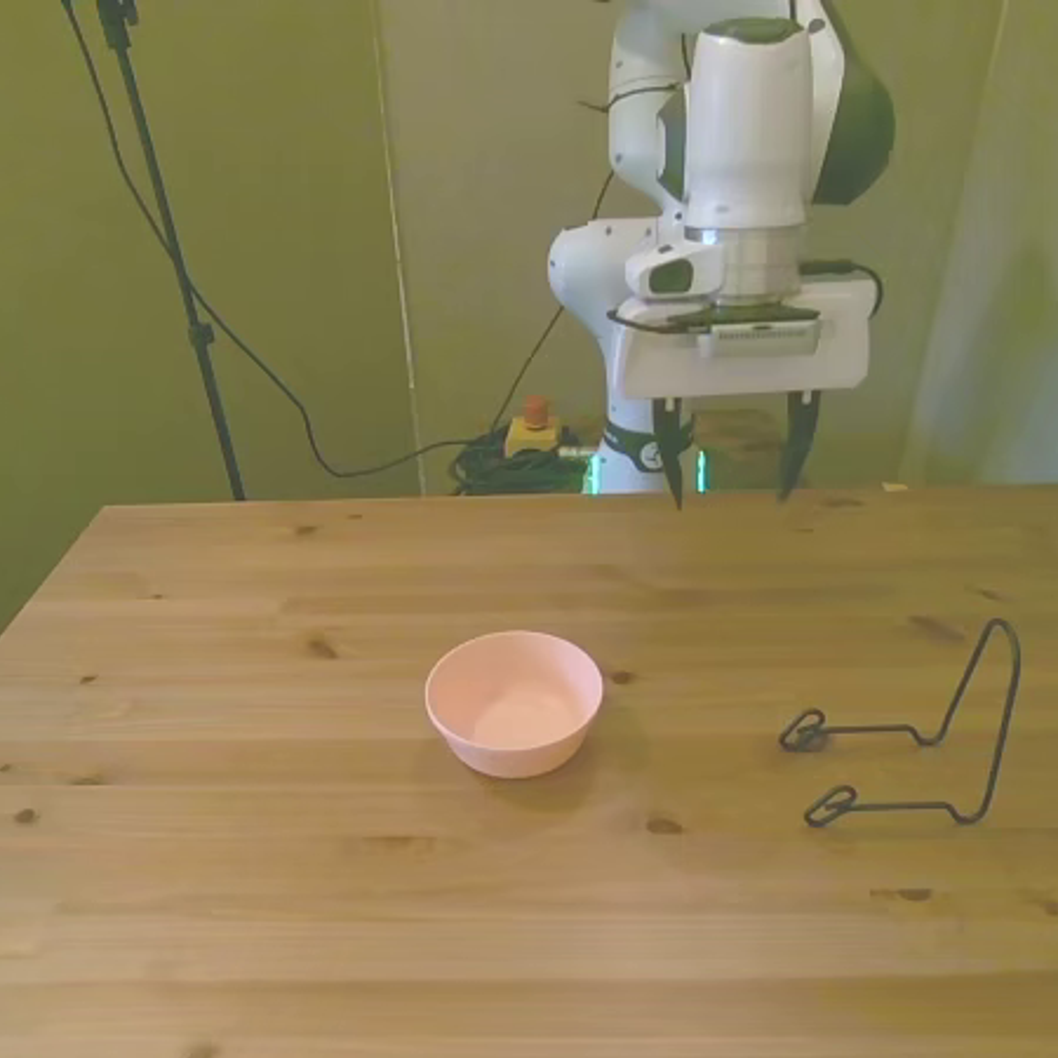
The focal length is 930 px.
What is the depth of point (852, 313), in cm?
69.3
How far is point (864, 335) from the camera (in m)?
0.70
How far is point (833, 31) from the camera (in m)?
0.75
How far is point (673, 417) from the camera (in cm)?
73.3
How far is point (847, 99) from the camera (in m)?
0.69
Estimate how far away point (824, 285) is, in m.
0.70
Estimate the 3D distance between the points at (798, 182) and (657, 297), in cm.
12.1
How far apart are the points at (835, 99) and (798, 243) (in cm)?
12.7
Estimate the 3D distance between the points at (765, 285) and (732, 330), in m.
0.05
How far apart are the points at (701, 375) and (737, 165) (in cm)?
15.0
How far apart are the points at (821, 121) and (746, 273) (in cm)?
14.5
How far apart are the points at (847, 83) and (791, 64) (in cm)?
11.8
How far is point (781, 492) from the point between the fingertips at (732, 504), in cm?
4.1
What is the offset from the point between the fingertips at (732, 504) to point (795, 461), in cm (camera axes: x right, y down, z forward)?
4.5, -3.2, -2.7
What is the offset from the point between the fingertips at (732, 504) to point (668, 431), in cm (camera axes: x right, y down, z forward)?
-5.9, -5.5, -3.8
